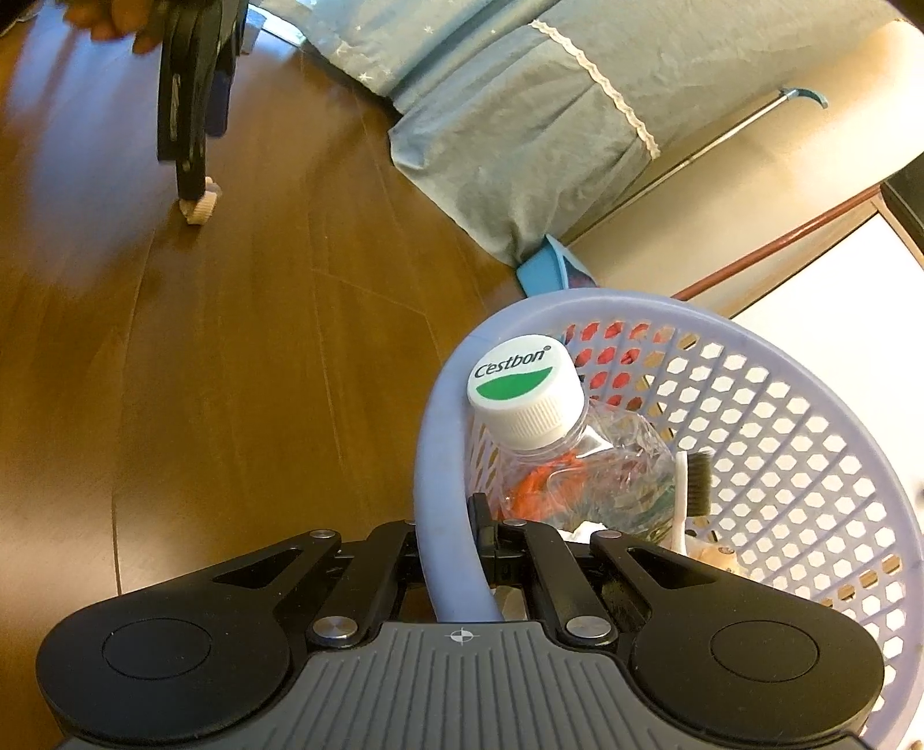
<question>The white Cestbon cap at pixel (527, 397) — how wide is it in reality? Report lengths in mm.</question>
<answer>30 mm</answer>
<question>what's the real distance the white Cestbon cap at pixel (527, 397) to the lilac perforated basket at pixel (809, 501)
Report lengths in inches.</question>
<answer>8 in</answer>
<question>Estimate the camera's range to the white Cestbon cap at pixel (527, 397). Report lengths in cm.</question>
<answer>11 cm</answer>
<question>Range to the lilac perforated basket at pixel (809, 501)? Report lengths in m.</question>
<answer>0.18 m</answer>
